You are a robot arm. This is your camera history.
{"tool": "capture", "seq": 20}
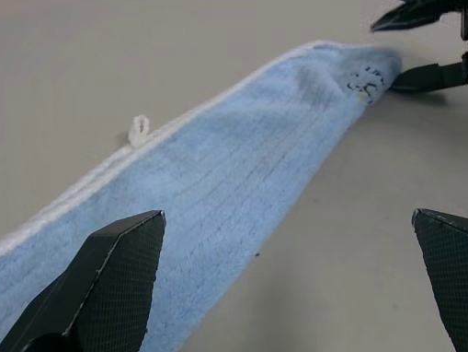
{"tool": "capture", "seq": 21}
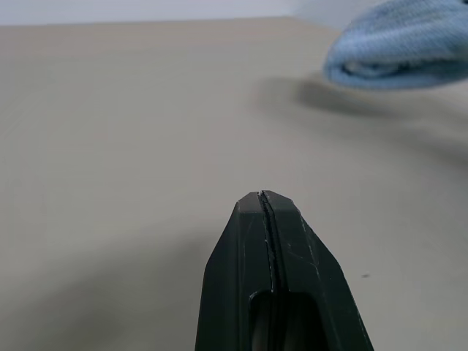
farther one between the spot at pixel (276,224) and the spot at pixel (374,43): The spot at pixel (374,43).
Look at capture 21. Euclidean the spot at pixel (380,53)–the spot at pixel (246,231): 9.3 inches.
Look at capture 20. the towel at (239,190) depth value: 8.3 inches.
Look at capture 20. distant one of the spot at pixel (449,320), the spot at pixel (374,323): The spot at pixel (374,323).
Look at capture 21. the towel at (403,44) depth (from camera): 8.9 inches.
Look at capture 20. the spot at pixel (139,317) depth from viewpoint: 3.3 inches.
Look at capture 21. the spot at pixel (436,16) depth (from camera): 8.4 inches.
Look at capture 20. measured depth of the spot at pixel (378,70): 11.7 inches.
